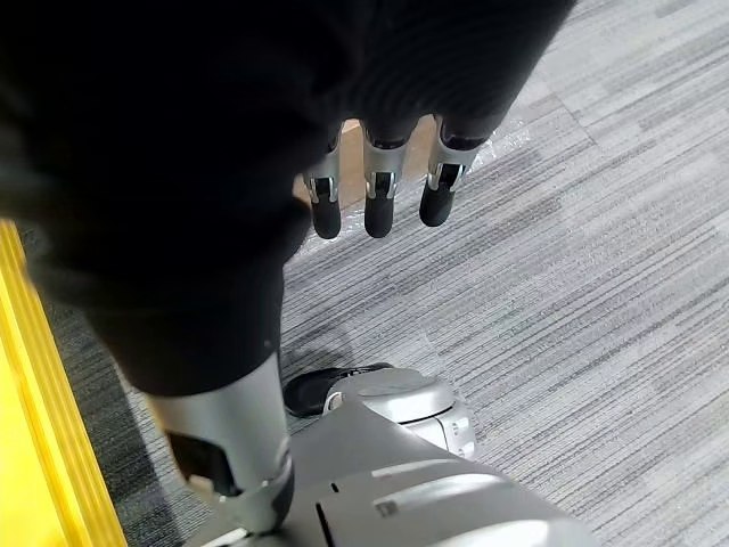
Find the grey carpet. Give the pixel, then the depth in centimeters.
[592, 228], 60.8 cm
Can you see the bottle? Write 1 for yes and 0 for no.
0
